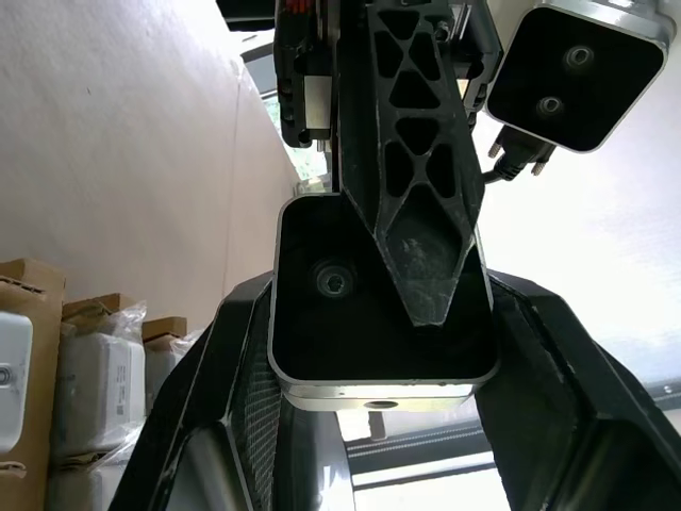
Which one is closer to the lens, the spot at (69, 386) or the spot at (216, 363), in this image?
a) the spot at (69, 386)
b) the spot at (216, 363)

b) the spot at (216, 363)

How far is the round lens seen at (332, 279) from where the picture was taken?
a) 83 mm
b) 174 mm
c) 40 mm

a) 83 mm

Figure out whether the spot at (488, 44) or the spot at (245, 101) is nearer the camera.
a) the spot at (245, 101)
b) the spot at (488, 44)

b) the spot at (488, 44)

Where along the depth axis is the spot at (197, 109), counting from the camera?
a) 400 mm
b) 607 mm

a) 400 mm

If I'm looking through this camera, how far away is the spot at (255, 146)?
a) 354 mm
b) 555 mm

b) 555 mm

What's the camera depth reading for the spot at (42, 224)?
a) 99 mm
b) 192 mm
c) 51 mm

b) 192 mm

